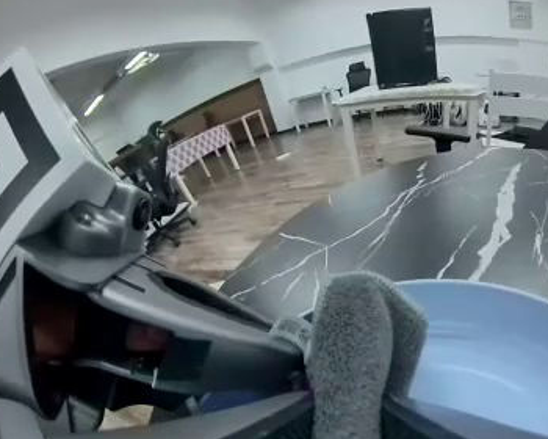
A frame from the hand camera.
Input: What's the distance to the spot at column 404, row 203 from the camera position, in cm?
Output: 25
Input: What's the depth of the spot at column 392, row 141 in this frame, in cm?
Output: 299
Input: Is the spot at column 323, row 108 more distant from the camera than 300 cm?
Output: yes
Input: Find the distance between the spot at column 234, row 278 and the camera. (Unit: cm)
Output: 25
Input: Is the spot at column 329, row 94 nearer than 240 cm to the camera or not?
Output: no
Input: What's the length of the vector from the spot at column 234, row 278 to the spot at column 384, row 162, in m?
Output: 2.62
